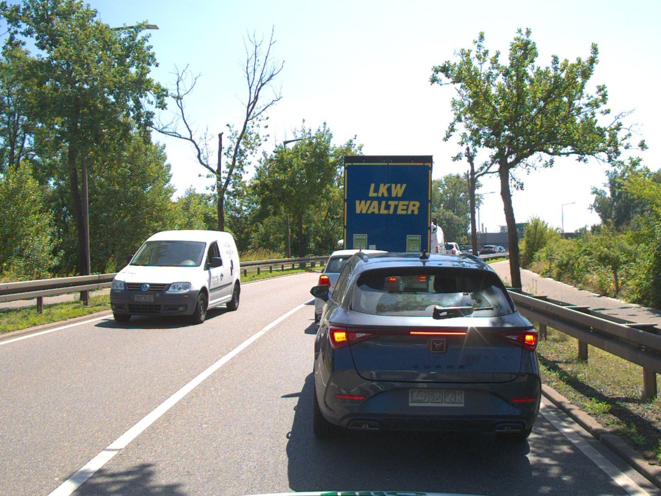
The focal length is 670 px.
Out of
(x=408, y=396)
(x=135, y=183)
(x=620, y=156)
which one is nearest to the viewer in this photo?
(x=408, y=396)

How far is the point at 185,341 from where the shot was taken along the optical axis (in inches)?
421

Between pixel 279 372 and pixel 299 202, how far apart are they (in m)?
32.2

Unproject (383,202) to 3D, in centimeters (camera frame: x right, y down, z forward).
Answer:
(153, -125, 1937)

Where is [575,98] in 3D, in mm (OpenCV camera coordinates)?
(6265, -3626, 16948)

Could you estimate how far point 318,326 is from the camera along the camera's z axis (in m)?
12.9

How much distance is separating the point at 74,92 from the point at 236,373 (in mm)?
10333

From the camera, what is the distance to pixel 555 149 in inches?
597

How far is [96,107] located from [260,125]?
12.4 meters

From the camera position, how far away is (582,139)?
14.5m

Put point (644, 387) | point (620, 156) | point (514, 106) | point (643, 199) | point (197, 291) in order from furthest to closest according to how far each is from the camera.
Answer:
point (643, 199) → point (620, 156) → point (514, 106) → point (197, 291) → point (644, 387)

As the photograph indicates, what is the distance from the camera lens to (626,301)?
16.0 metres

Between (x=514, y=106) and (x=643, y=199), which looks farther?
(x=643, y=199)

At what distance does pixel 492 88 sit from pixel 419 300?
11.5 meters

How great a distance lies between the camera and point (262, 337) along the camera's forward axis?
11261 mm

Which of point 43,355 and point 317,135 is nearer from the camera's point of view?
point 43,355

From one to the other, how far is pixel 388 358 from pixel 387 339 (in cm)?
12

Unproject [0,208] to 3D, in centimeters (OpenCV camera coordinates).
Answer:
(-1230, -141, 2500)

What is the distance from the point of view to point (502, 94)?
14.9 m

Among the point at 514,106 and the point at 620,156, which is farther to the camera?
the point at 620,156

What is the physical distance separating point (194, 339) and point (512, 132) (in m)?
9.56

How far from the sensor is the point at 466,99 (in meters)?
16.6

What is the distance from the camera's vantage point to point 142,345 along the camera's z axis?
33.5ft
